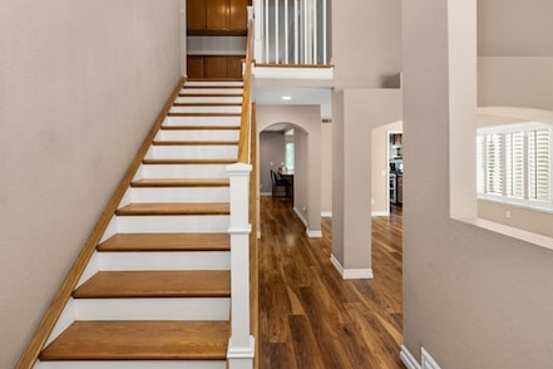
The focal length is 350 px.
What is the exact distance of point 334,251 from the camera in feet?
16.3

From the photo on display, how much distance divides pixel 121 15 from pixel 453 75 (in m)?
2.50

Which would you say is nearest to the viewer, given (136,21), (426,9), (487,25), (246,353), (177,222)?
(246,353)

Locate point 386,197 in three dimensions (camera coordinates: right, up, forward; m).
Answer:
(2.81, -0.31, 9.21)

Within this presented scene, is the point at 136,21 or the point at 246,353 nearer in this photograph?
the point at 246,353

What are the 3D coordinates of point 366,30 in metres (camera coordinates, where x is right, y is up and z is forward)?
(1.14, 1.95, 4.38)

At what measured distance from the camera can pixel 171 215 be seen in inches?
101

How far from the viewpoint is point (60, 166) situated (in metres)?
1.93

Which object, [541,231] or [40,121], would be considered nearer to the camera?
[40,121]

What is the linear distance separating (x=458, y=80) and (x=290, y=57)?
5424 mm

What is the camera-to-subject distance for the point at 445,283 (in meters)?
1.89

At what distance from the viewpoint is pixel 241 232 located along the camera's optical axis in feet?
5.19

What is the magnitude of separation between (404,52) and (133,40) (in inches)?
89.8

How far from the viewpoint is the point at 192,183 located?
112 inches

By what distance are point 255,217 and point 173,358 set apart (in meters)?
1.15

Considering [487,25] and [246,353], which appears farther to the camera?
[487,25]

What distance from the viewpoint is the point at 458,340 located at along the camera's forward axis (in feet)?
5.86

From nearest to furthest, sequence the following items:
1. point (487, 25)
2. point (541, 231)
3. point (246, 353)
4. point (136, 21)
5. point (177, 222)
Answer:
point (246, 353) → point (177, 222) → point (136, 21) → point (487, 25) → point (541, 231)

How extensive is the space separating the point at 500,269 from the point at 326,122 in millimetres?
6546

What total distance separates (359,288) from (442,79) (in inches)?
112

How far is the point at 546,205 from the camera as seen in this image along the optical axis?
17.4 ft

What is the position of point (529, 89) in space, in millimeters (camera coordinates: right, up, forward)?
(2397, 909, 3392)

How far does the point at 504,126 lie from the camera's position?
6064 mm
